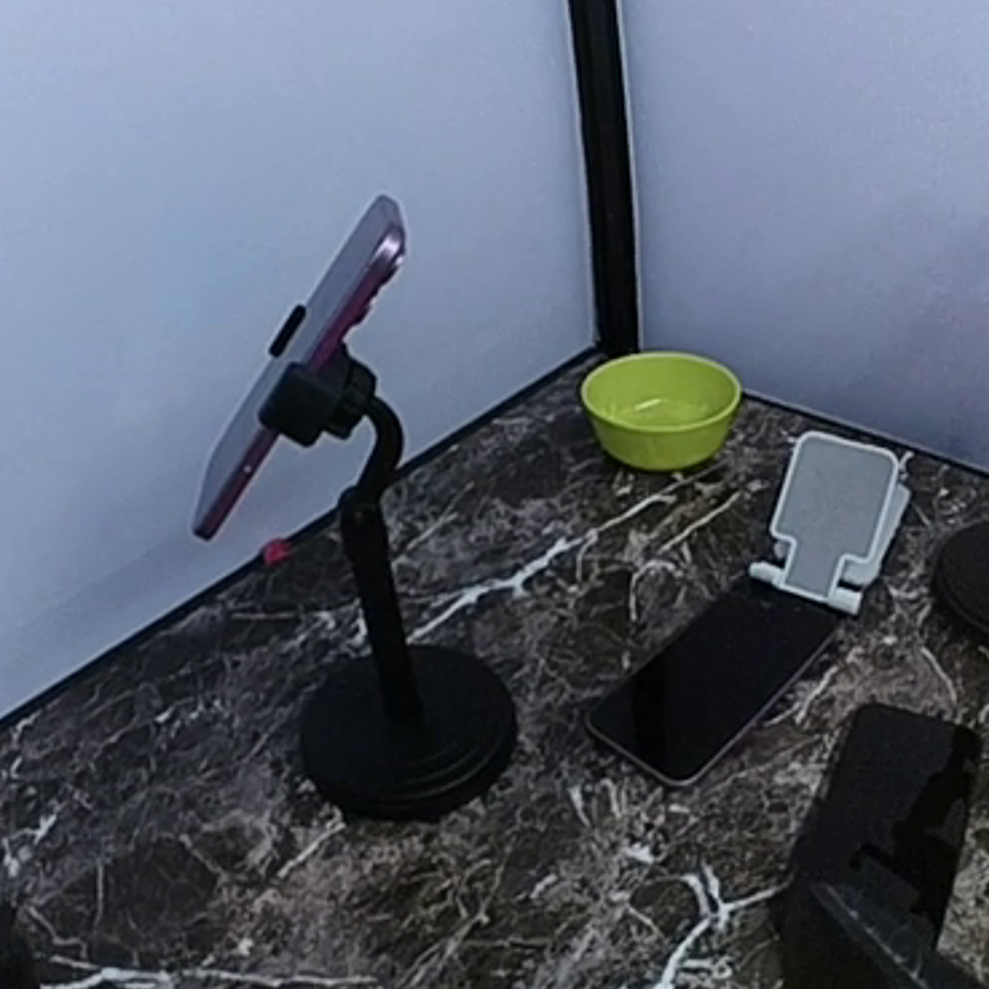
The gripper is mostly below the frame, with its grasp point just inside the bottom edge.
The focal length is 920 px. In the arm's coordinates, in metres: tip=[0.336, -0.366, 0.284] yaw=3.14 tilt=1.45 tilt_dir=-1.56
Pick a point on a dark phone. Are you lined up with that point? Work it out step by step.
Dark phone: pixel (716, 679)
Spot straight below the gripper: below the image
Offset right in the image ≈ 0.128 m
Offset up in the image ≈ 0.283 m
Image right, in the arm's axes = (cos(yaw), sin(yaw)) = (cos(3.14), sin(3.14)) = (-1.000, 0.002)
Image up, in the arm's axes = (-sin(yaw), cos(yaw)) = (-0.002, -1.000)
Move = offset right × image right + offset up × image up = 0.128 × (-1.000, 0.002) + 0.283 × (-0.002, -1.000) = (-0.129, -0.283) m
New position = tip + move = (0.336, -0.366) + (-0.129, -0.283) = (0.207, -0.649) m
Length of the move = √((-0.129)² + (-0.283)²) = 0.311 m
Lined up (within 0.02 m)? 0.311 ≥ 0.02, so no
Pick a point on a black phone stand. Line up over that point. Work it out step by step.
Black phone stand: pixel (408, 724)
Spot straight below the gripper: below the image
Offset right in the image ≈ -0.034 m
Offset up in the image ≈ 0.274 m
Image right, in the arm's axes = (cos(yaw), sin(yaw)) = (cos(3.14), sin(3.14)) = (-1.000, 0.002)
Image up, in the arm's axes = (-sin(yaw), cos(yaw)) = (-0.002, -1.000)
Move = offset right × image right + offset up × image up = -0.034 × (-1.000, 0.002) + 0.274 × (-0.002, -1.000) = (0.033, -0.274) m
New position = tip + move = (0.336, -0.366) + (0.033, -0.274) = (0.369, -0.640) m
Length of the move = √(0.033² + (-0.274)²) = 0.276 m
Lined up before the move (within 0.02 m)? 0.276 ≥ 0.02, so no
